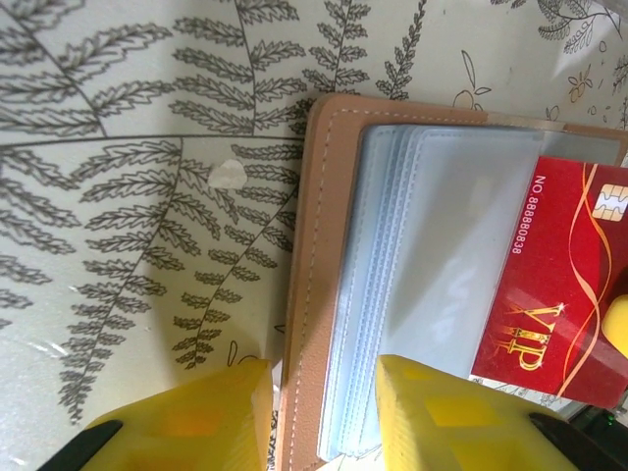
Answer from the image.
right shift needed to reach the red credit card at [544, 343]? Yes
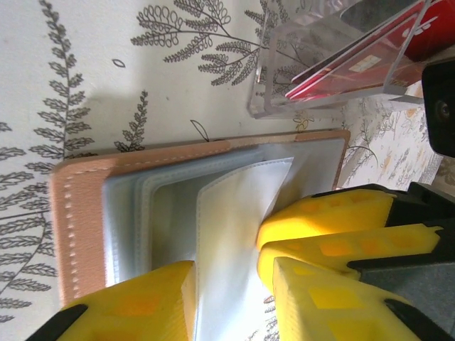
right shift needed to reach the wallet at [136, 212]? No
